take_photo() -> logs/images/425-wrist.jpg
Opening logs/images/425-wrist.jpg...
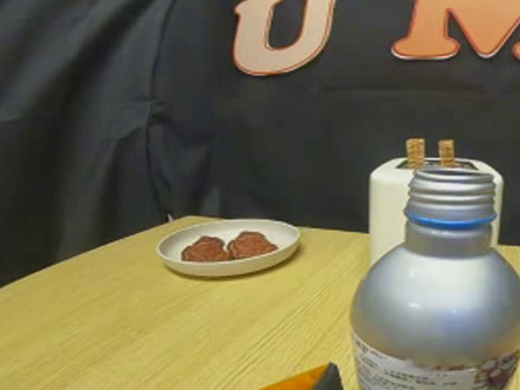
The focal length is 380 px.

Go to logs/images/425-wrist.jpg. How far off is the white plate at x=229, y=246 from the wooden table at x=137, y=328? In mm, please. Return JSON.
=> {"result_mm": 225}
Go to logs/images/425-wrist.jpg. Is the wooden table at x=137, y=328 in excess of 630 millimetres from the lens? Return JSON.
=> {"result": false}
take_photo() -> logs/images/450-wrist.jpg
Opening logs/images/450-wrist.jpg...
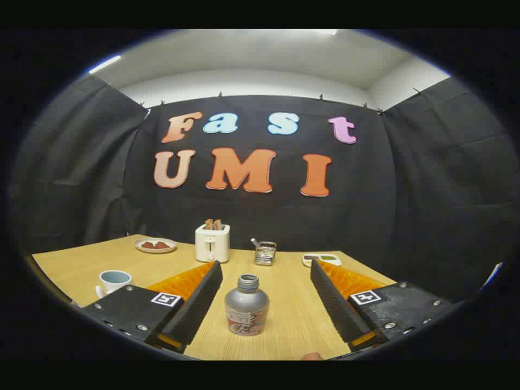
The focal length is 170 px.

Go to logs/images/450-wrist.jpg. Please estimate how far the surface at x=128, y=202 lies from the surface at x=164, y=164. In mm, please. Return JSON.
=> {"result_mm": 394}
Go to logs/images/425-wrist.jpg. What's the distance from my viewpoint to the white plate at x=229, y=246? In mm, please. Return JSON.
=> {"result_mm": 550}
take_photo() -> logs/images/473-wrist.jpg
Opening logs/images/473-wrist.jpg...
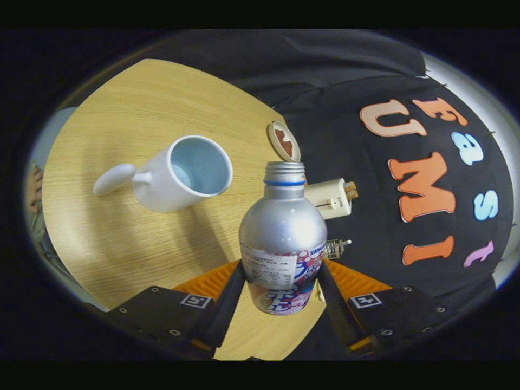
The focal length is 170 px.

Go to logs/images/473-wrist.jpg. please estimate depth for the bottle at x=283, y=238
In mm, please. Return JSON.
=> {"result_mm": 104}
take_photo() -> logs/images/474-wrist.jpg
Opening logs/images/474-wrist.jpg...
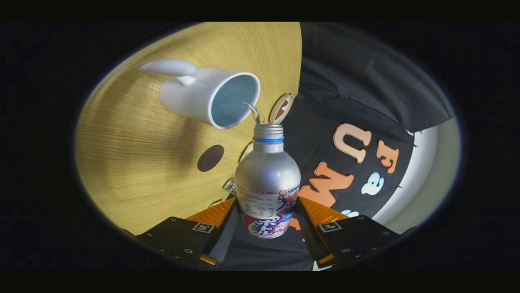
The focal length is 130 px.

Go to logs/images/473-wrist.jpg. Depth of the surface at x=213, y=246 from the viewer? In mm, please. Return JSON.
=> {"result_mm": 256}
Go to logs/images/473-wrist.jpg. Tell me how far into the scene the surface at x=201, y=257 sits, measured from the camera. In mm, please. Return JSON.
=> {"result_mm": 230}
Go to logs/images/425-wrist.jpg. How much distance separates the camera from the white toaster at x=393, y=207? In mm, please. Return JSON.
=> {"result_mm": 371}
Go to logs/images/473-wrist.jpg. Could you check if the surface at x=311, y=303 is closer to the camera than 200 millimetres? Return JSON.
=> {"result": false}
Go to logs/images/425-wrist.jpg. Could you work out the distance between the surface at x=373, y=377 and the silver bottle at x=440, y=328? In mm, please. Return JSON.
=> {"result_mm": 40}
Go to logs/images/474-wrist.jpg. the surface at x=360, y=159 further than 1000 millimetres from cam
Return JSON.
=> {"result": false}
